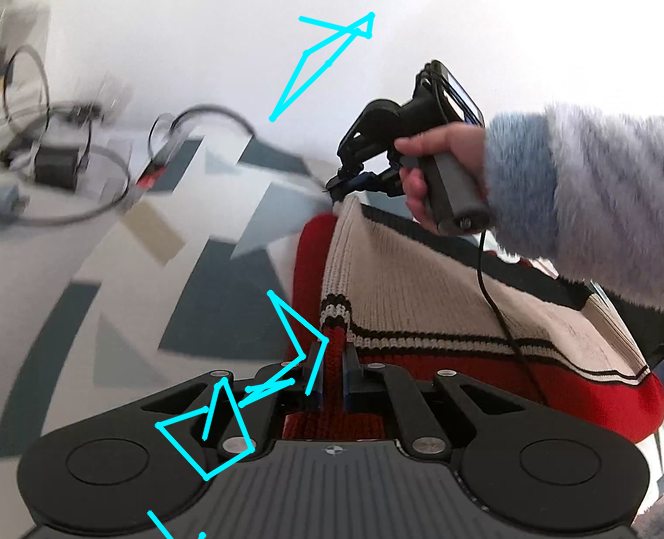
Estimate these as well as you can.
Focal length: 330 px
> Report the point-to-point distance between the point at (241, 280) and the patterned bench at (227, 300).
approx 2.6 cm
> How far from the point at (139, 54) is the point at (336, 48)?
29.5 cm
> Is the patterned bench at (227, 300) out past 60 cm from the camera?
No
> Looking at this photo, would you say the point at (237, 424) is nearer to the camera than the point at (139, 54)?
Yes
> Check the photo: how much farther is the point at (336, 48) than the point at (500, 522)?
by 34.3 cm
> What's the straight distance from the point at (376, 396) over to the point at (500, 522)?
I'd say 5.8 cm.
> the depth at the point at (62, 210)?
That's 21.5 cm.
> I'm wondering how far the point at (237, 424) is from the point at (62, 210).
Approximately 28.5 cm.
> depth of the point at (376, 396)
The depth is 9.1 cm.
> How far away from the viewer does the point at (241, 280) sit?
That's 26.3 cm.
